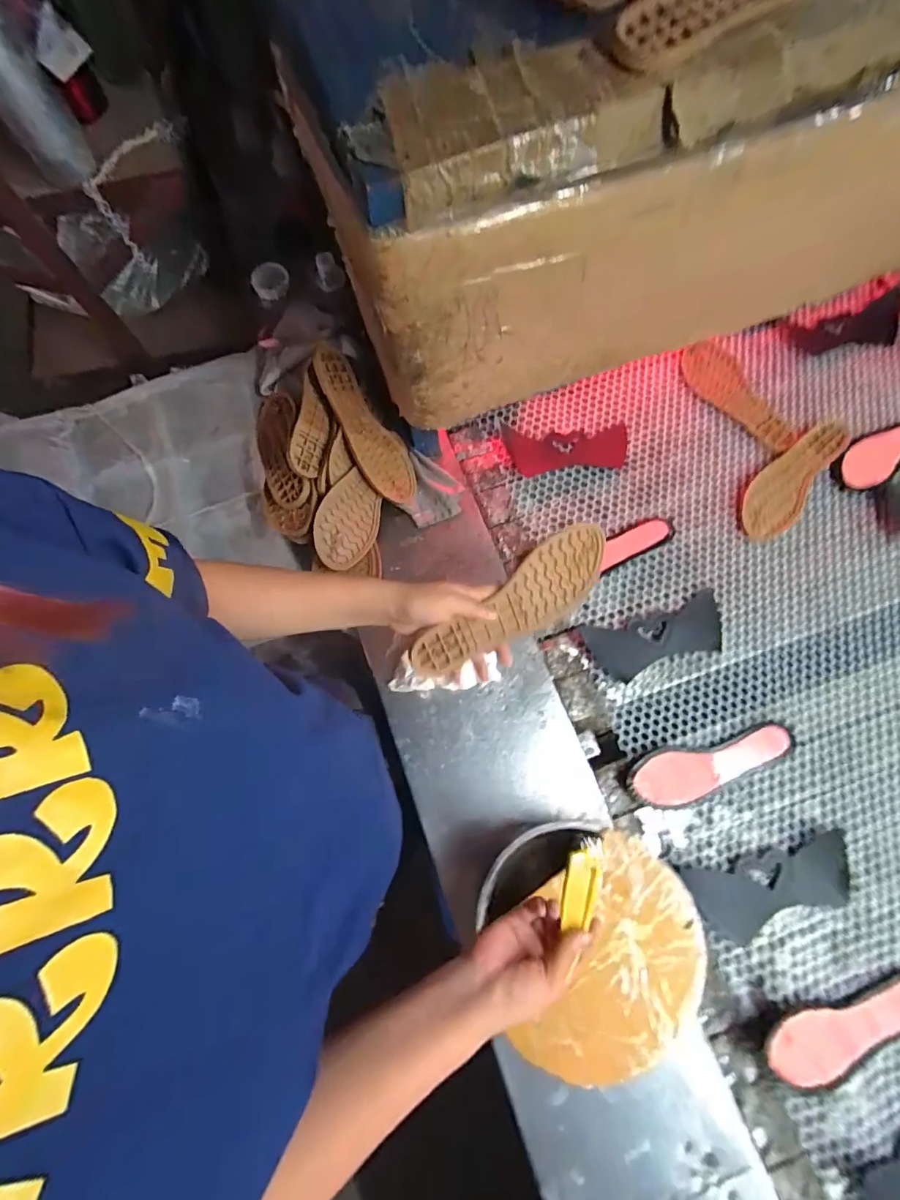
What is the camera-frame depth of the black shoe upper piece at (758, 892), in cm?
58.9
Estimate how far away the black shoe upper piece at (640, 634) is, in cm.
68.7
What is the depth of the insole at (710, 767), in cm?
62.9
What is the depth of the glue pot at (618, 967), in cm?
54.0
